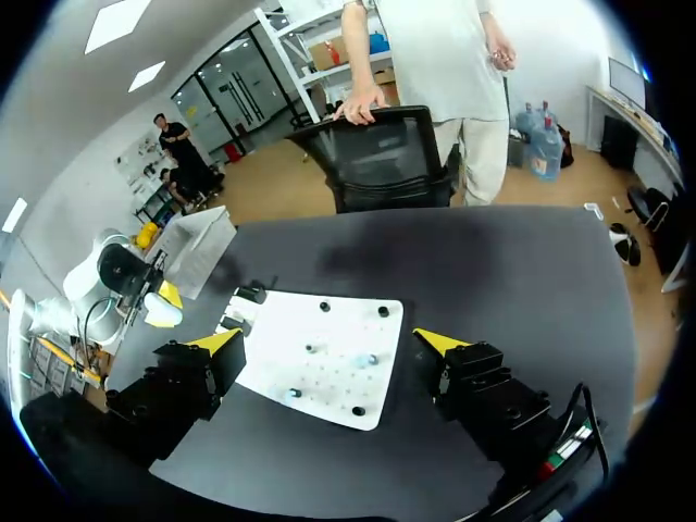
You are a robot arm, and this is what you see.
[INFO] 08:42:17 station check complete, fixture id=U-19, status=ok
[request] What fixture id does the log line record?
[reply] U-19
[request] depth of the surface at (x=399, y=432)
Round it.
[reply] 18 cm.
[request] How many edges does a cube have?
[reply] A cube has twelve edges.
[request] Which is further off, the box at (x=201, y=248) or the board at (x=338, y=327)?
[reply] The box.
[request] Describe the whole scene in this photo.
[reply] A wide fisheye view shows a dark grey table with a white panel on it, between two black grippers with yellow tips. A person in a light shirt stands behind a black office chair, and a white robot arm is on the left. In the background are shelves, glass doors, large water bottles, a desk and other people.
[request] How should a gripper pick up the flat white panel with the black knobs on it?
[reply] Grip it by opposite edges and keep it level.
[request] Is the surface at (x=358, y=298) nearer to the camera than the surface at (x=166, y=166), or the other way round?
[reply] The surface at (x=358, y=298).
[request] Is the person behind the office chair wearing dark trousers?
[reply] No, they're light-coloured.
